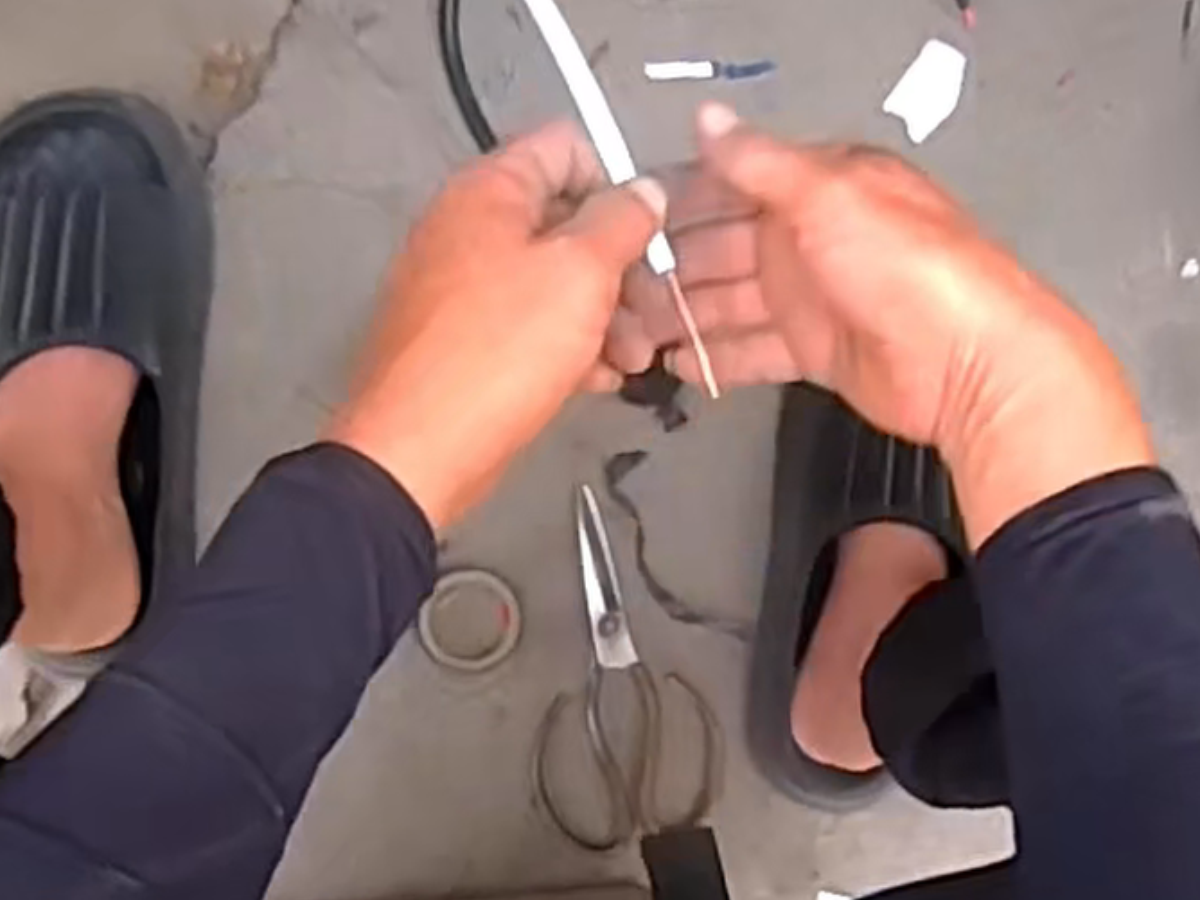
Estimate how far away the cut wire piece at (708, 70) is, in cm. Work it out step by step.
Edges: (643, 70), (775, 69)
True size ≈ 7.6 cm
Size in the image = √((775 − 643)² + (70 − 69)²) = 132 px
Focal length ≈ 1330 px
Depth = focal length × true size / size in the image = 1330 × 7.6 / 132 = 76.6 cm
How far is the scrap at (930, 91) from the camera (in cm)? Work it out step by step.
Edges: (964, 53), (903, 133)
True size ≈ 6.0 cm
Size in the image = √((964 − 903)² + (133 − 53)²) = 101 px
Depth = focal length × true size / size in the image = 1330 × 6.0 / 101 = 79.0 cm
